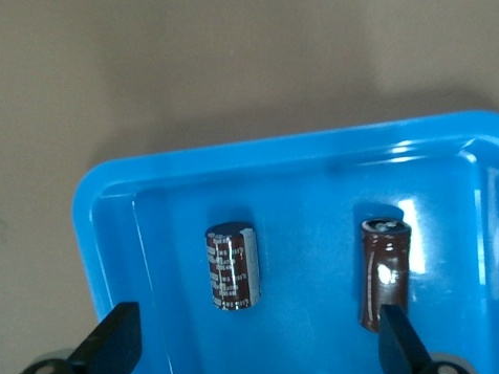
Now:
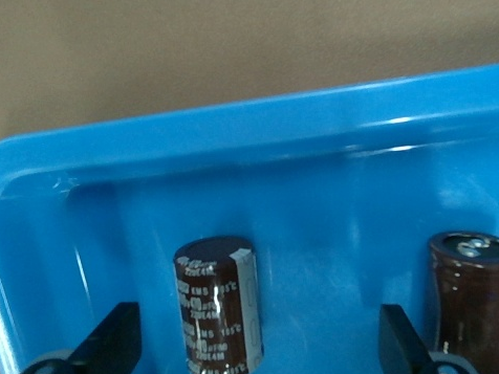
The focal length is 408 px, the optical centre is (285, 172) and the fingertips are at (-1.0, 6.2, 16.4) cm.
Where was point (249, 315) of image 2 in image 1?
[251, 268]
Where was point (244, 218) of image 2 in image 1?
[249, 209]
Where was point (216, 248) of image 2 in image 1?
[232, 228]
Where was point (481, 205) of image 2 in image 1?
[394, 202]
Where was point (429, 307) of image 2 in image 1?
[360, 263]
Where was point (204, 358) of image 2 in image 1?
[224, 295]
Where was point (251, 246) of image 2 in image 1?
[252, 227]
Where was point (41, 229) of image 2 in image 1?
[119, 217]
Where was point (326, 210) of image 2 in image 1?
[299, 203]
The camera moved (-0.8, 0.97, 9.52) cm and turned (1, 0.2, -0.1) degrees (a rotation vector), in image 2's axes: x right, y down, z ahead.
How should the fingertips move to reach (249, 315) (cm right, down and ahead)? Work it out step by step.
Match in image 1: (251, 268)
Lens distortion: small
With the camera's turn undone = (251, 268) rotated by (-1, -0.2, 0.1) degrees = (249, 276)
Parallax in y = 276 - 315 = -39 px
Pixels from centre = 276 - 172 = 104 px
Depth = (focal length * move down - pixels from centre * move ahead) / parallax = (408 * 0.97 - 104 * 9.52) / (-39) = (395.76 - 990.08) / (-39) = -594.32 / (-39) = 15.2 cm
Right of the camera = (x - centre x) * depth / focal length = (249 - 285) * 15.2 / 408 = -1.3 cm
Down from the camera = (y - centre y) * depth / focal length = (315 - 172) * 15.2 / 408 = 5.3 cm
Offset = (right, down, depth) - fingertips = (-1.3, 5.3, 15.2) - (-1.0, 6.2, 16.4) = (-0.3, -0.9, -1.2) cm
Between the fingers? yes
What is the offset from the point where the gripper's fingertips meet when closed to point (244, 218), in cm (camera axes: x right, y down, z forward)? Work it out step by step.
Match in image 1: (249, 209)
Lens distortion: small
With the camera's turn undone = (249, 209) rotated by (-1, -0.2, 0.1) degrees = (247, 216)
Parallax in x = 247 - 244 = 3 px, too small to triangulate
Depth ≈ 16.2 cm
Right of the camera = (x - centre x) * depth / focal length = (244 - 285) * 16.2 / 408 = -1.6 cm
Down from the camera = (y - centre y) * depth / focal length = (218 - 172) * 16.2 / 408 = 1.8 cm
Offset = (right, down, depth) - fingertips = (-1.6, 1.8, 16.2) - (-1.0, 6.2, 16.4) = (-0.6, -4.4, -0.2) cm
Between the fingers? no
